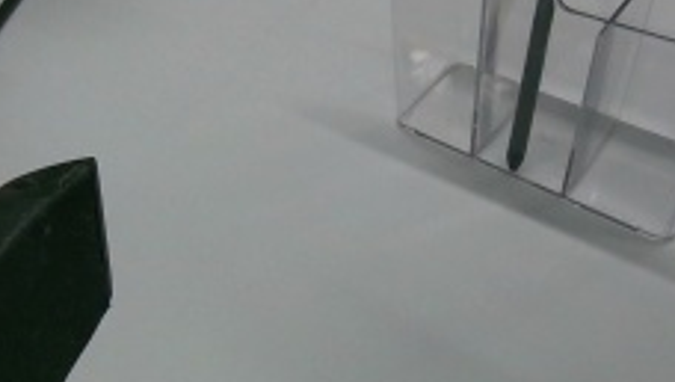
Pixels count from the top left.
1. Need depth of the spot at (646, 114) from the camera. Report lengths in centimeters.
20.6cm.
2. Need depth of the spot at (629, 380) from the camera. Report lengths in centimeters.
20.7cm.
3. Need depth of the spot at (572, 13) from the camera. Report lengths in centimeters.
19.9cm.
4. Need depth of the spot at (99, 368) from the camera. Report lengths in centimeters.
22.6cm.
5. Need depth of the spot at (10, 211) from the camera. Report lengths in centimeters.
7.2cm.
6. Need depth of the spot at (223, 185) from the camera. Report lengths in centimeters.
28.1cm.
